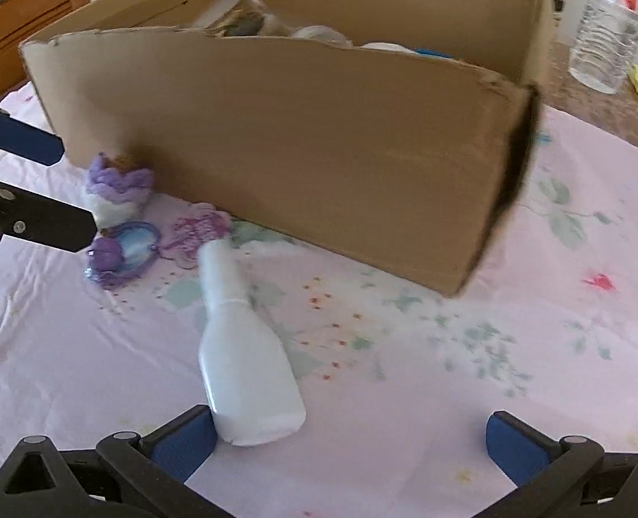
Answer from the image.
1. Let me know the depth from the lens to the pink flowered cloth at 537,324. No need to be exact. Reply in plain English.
Approximately 7 inches.
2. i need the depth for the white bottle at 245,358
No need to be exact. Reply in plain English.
The white bottle at 245,358 sits about 6 inches away.
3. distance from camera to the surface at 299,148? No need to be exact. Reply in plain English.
Roughly 6 inches from the viewpoint.
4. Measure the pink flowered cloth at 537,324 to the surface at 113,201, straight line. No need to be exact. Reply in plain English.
I'd say 8 inches.
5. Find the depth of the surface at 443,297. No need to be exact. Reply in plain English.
It's 7 inches away.
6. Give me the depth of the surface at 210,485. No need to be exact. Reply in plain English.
The depth is 5 inches.
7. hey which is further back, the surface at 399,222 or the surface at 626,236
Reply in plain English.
The surface at 626,236, by depth.
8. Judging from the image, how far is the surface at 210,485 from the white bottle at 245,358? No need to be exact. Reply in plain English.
2 inches or so.
